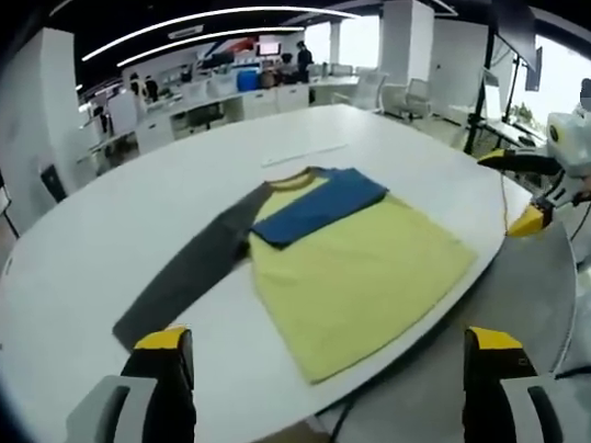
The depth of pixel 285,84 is 2.361 m.
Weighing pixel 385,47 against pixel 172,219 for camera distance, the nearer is pixel 172,219.
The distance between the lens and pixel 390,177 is 0.569 m.
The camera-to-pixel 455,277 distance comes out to 0.309 m.
